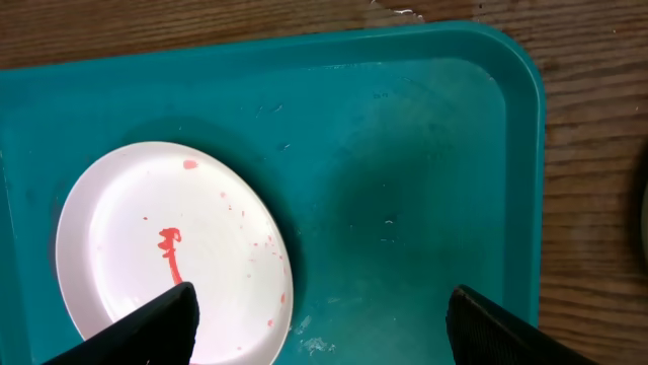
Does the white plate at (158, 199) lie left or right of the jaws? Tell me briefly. From what I can see, left.
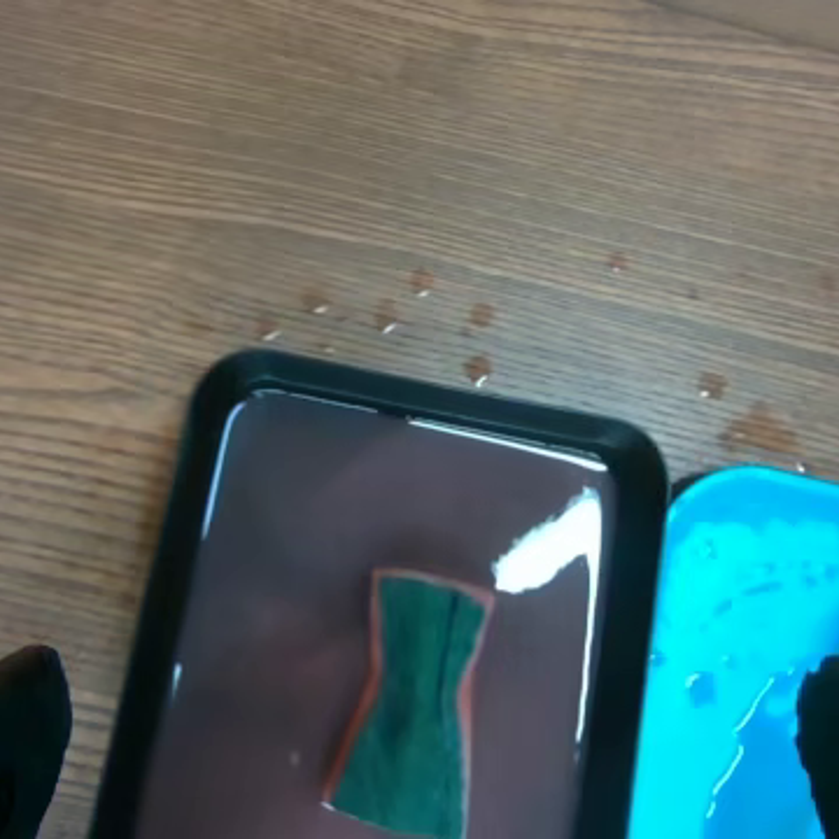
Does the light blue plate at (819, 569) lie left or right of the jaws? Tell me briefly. From what I can see, right.
